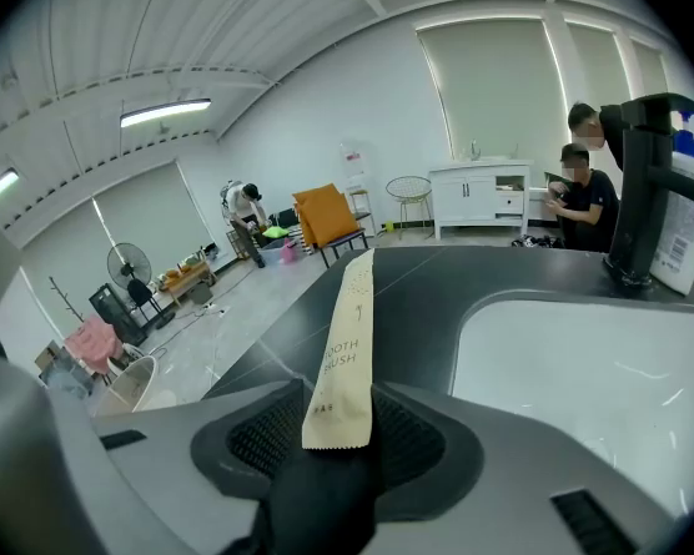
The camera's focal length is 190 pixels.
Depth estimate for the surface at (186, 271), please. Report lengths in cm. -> 272 centimeters
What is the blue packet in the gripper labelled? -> The packet is beige, labelled toothbrush.
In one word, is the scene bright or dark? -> Bright
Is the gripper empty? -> No, it is holding a paper packet.
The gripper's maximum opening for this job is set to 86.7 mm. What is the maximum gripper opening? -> The maximum gripper opening is 86.7 mm.
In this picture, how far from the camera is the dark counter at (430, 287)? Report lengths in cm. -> 22 centimeters
